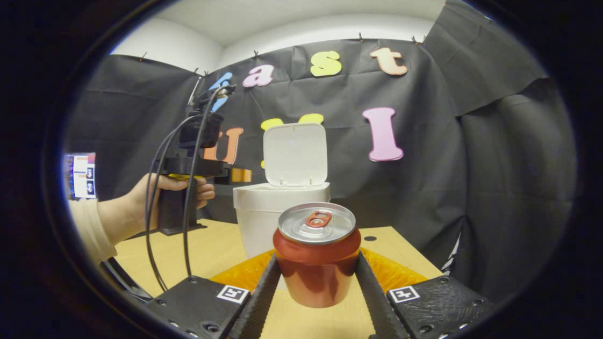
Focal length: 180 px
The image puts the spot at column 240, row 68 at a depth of one hundred five centimetres.
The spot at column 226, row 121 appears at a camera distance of one hundred two centimetres.
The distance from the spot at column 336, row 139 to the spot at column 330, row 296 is seventy-eight centimetres.
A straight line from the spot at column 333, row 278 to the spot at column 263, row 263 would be five centimetres long.
